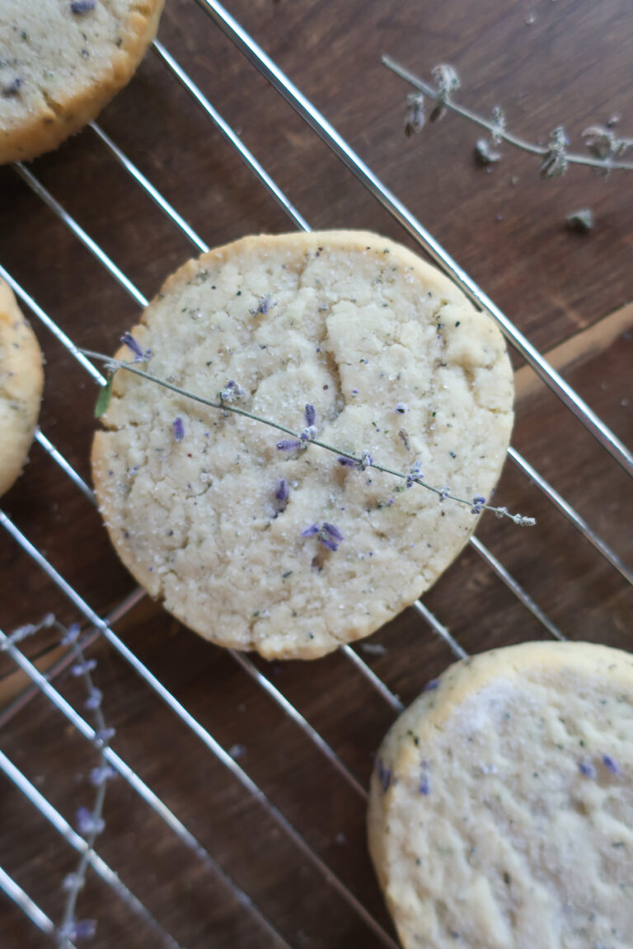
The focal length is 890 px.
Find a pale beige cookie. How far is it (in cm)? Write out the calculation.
Position in the image: (362, 403)
Endpoints: (183, 619), (419, 258)
Size in pixels = √((419 − 183)² + (619 − 258)²) = 431 px
Actual size ≈ 6.6 cm
Distance from the camera = focal length × actual size ÷ size in pixels = 890 × 6.6 ÷ 431 = 13.6 cm
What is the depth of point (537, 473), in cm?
15.6
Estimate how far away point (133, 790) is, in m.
0.155
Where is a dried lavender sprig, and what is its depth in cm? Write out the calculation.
Position in the image: (296, 437)
Endpoints: (83, 349), (532, 524)
Size in pixels = √((532 − 83)² + (524 − 349)²) = 482 px
Actual size ≈ 6.8 cm
Distance from the camera = focal length × actual size ÷ size in pixels = 890 × 6.8 ÷ 482 = 12.6 cm
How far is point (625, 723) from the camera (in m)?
0.135
